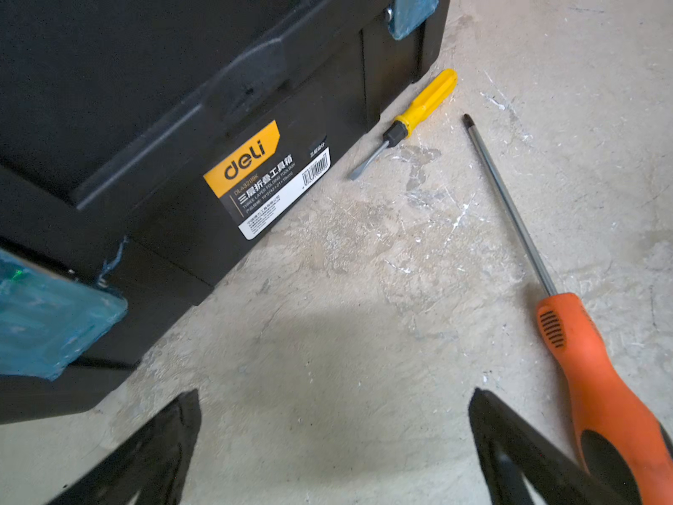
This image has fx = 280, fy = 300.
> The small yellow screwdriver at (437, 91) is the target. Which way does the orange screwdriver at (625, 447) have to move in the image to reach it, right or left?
Left.
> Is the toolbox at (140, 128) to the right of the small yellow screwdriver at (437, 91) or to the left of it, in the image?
Left.
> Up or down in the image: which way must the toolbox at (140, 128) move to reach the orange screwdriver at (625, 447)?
Down.
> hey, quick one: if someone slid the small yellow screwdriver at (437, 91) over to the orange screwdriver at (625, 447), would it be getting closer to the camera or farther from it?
Closer.
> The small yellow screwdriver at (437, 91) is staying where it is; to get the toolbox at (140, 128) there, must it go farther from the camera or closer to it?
Farther.
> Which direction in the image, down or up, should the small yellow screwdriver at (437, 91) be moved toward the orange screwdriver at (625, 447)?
Down.
